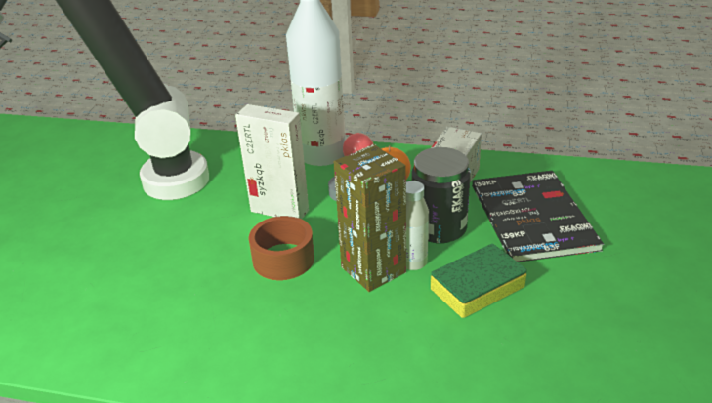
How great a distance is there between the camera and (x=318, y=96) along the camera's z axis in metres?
1.204

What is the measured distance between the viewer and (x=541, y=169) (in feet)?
4.084

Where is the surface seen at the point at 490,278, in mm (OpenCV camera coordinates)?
(183, 105, 974)

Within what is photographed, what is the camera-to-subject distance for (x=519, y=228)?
1.091 metres

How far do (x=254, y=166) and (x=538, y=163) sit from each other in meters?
0.500

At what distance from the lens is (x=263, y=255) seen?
1.016m

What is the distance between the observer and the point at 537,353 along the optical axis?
90.4 centimetres

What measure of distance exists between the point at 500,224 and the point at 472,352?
0.257 meters

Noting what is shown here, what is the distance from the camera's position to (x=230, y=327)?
96.3cm

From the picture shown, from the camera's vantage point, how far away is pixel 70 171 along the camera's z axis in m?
1.306

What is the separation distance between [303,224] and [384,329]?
0.695ft

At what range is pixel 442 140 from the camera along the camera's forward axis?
1.198 metres

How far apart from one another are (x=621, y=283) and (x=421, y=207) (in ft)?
0.983

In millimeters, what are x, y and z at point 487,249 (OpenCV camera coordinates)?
(188, 68, 1025)

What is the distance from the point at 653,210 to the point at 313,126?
0.572 meters

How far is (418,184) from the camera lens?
3.245 feet

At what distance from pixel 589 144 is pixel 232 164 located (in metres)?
1.845

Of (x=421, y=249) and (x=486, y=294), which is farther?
(x=421, y=249)

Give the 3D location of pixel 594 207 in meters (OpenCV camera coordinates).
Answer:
(0.381, 0.009, 1.149)
